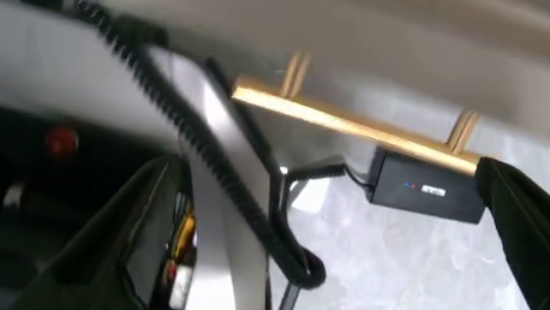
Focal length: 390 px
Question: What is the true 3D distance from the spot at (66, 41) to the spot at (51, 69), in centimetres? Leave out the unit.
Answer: 3.4

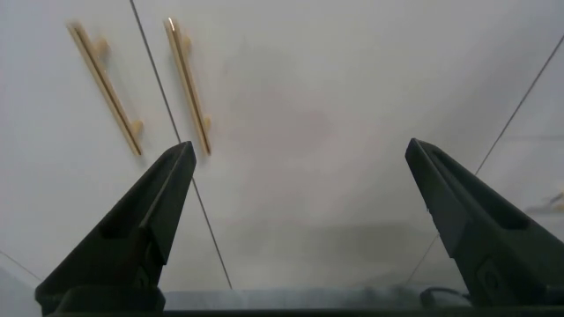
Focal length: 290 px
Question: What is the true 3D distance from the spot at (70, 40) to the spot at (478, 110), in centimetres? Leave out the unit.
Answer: 42.8

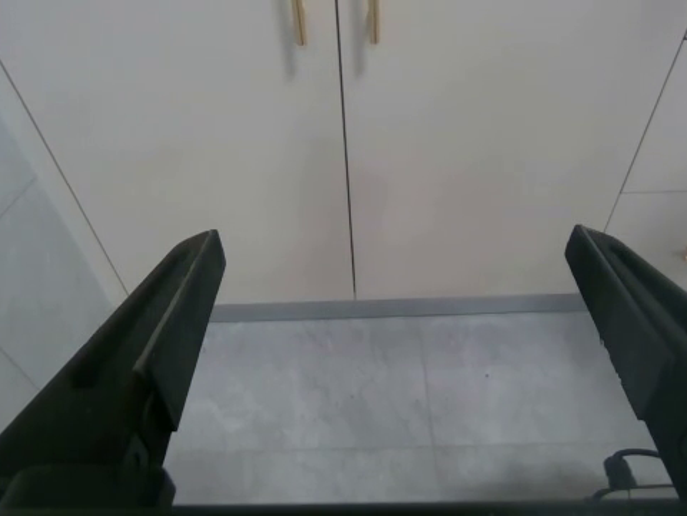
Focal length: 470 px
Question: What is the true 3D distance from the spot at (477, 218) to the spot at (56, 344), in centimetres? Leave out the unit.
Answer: 67.6

